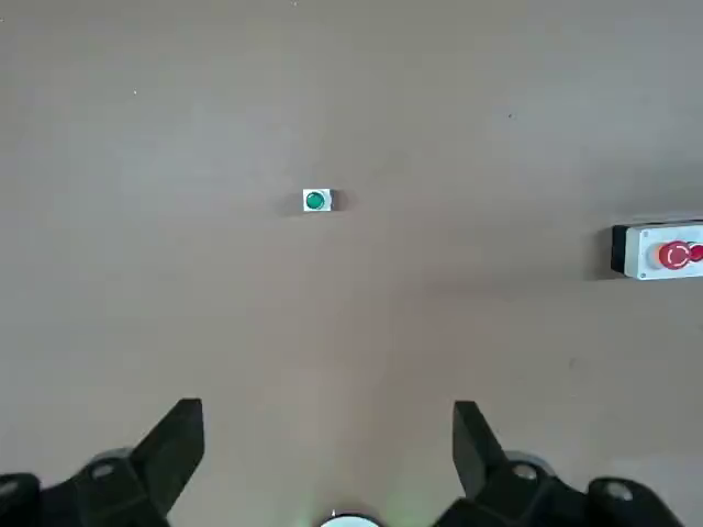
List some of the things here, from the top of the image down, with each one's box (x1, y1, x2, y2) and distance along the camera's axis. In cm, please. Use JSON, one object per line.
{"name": "white cube", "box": [303, 189, 334, 212], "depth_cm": 57.5}
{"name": "emergency stop button box", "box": [611, 221, 703, 280], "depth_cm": 57.6}

